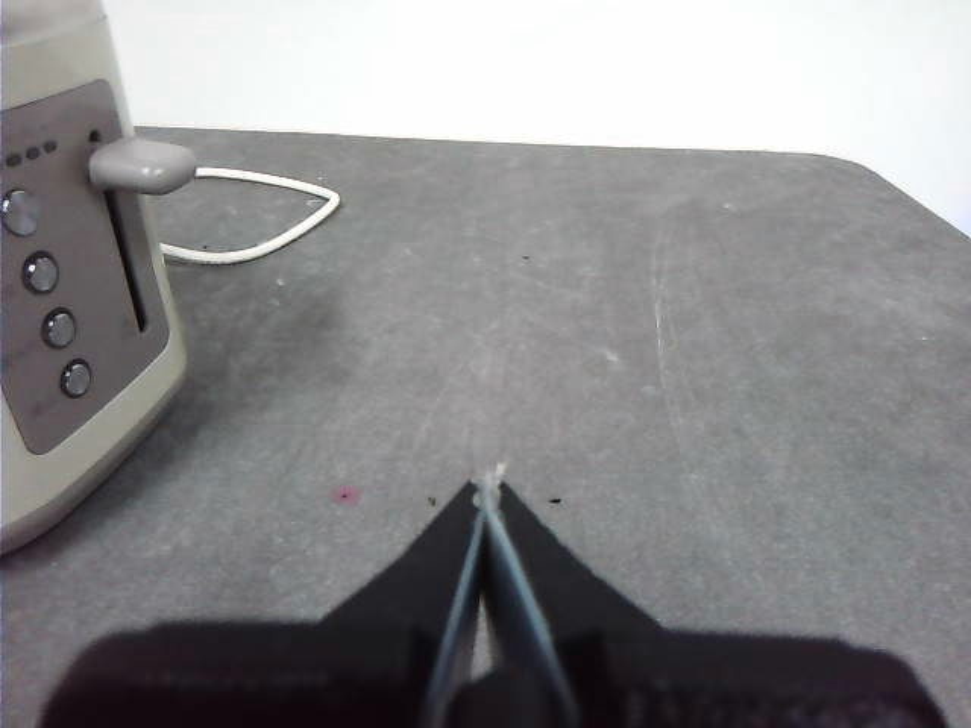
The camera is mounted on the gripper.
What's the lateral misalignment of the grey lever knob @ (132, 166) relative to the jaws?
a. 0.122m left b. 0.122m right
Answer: a
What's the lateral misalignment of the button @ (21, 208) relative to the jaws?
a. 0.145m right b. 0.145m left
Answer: b
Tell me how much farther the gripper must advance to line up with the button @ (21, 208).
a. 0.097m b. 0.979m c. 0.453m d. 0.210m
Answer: a
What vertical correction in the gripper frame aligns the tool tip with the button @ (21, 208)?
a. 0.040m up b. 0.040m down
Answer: a
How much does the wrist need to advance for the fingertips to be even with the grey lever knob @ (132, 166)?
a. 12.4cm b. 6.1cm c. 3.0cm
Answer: a
